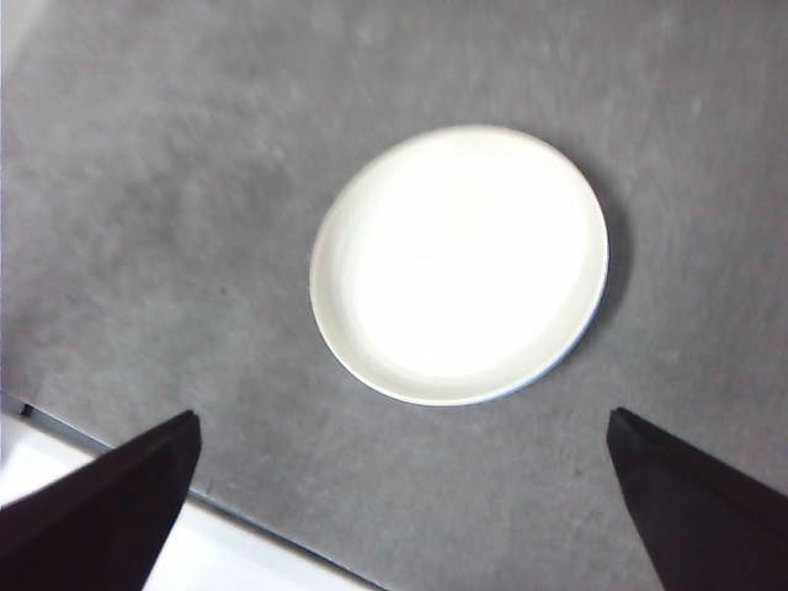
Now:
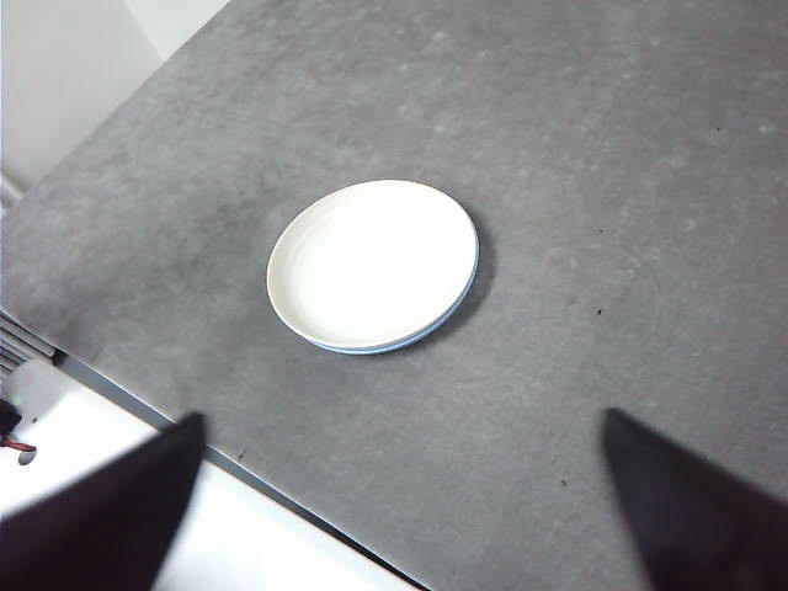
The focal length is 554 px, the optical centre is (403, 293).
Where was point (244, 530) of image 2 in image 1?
[230, 573]
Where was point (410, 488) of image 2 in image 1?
[401, 501]
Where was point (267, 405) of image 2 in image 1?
[228, 425]
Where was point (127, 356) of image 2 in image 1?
[70, 390]
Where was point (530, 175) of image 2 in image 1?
[481, 73]
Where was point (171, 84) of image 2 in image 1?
[48, 42]
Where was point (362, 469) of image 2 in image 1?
[344, 486]
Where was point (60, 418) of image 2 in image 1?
[20, 471]
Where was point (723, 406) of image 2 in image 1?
[761, 345]
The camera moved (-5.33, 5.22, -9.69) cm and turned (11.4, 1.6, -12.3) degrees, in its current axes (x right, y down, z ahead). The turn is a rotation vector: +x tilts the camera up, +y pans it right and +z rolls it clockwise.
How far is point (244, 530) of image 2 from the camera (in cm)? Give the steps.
Match in image 1: (230, 573)
Lens distortion: small
With the camera's turn undone = (230, 573) rotated by (-11.4, -1.6, 12.3) degrees = (113, 678)
Shift in y = 678 − 530 = 148 px
Pixels from centre = 678 − 293 = 385 px
Depth = (focal length × move down − pixels from centre × move ahead) / shift = (554 × 5.22 − 385 × (-9.69)) / 148 = (2891.88 − (-3730.65)) / 148 = 6622.53 / 148 = 44.7 cm
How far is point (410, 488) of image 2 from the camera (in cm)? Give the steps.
Match in image 1: (401, 501)
Lens distortion: small
With the camera's turn undone = (401, 501) rotated by (-11.4, -1.6, 12.3) degrees = (323, 631)
Shift in y = 631 − 488 = 143 px
Pixels from centre = 631 − 293 = 338 px
Depth = (focal length × move down − pixels from centre × move ahead) / shift = (554 × 5.22 − 338 × (-9.69)) / 143 = (2891.88 − (-3275.22)) / 143 = 6167.1 / 143 = 43.1 cm
